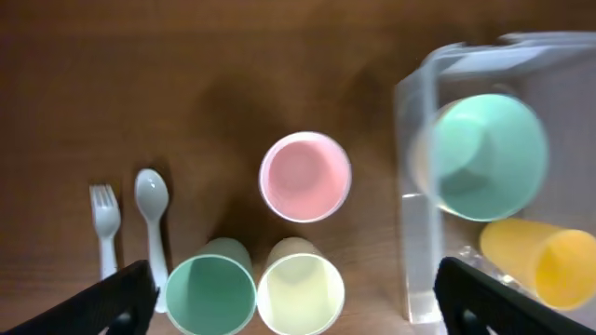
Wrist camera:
Which side of the spoon @ column 152, row 195, right or left from the camera's view, is farther from the pink cup @ column 304, row 173 for a hand to reach in?
Answer:
left
If a waterline drawn on the image rose steadily from its bottom edge, which of the teal cup @ column 209, row 287 or the pink cup @ column 304, row 173 would it reach first?
Answer:
the teal cup
Along the image's horizontal, which way should someone push the spoon @ column 152, row 195 to move it toward the pink cup @ column 304, row 173, left or right?
Answer:
right
Would a small leftward step of the gripper, as seen by the wrist camera, shrink its side-to-side gap to the teal cup @ column 209, row 287?
Answer:
yes
After a horizontal flip of the picture, would the teal cup @ column 209, row 287 sit further to the left or right than the fork @ column 104, row 203?
Answer:
left
Starting a slow downward pan at the top of the picture, which would a viewer see before the other: the teal cup @ column 209, row 287 or the spoon @ column 152, row 195?
Answer:
the spoon
